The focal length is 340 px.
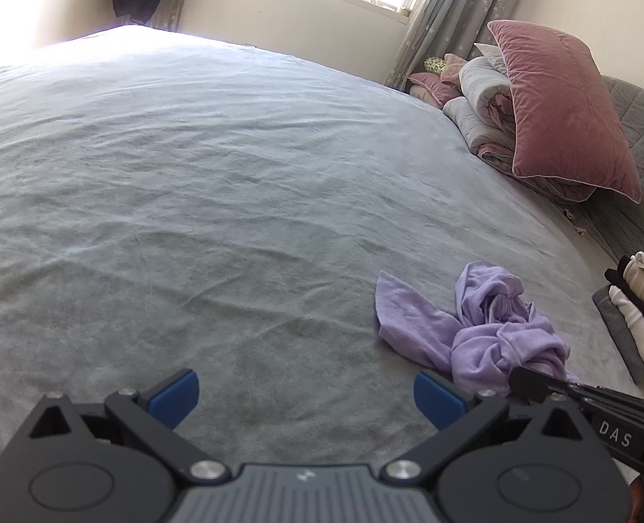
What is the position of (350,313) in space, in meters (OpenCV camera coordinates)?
(0.022, 0.039, 0.250)

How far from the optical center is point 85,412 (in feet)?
0.237

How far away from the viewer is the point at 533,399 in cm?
16.1

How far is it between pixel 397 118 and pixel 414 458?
3.039 feet

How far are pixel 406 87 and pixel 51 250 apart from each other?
2359mm

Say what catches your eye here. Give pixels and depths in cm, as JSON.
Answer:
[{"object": "pink pillow", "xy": [564, 108], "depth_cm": 64.7}]

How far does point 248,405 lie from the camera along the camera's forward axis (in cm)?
17.1

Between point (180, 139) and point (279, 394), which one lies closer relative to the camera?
point (279, 394)

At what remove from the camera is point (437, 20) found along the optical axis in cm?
174.1

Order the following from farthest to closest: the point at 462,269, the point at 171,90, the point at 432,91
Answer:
the point at 432,91
the point at 171,90
the point at 462,269

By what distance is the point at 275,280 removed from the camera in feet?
0.823

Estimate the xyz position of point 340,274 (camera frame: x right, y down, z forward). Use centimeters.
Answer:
(1.6, 1.1, 28.0)

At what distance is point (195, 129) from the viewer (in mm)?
407

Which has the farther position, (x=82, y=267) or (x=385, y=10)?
(x=385, y=10)

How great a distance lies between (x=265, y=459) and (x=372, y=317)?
137 millimetres

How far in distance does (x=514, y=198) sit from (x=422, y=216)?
1.426 ft

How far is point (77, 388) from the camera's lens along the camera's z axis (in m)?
0.136

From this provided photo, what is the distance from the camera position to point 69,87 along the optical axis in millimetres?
443
